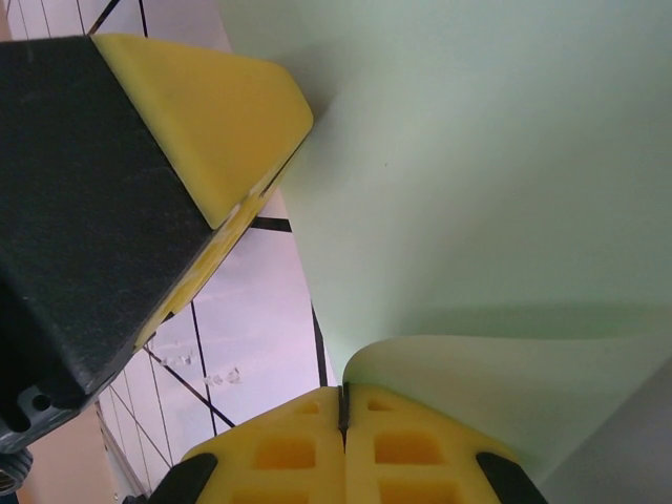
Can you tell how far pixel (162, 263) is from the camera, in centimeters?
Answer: 6.8 cm.
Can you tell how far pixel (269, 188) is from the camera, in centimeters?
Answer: 10.2 cm.
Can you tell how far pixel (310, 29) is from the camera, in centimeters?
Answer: 10.0 cm.
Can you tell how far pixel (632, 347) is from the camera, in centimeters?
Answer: 6.1 cm.
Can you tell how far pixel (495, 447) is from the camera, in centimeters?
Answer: 6.4 cm.
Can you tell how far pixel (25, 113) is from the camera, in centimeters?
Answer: 6.3 cm.
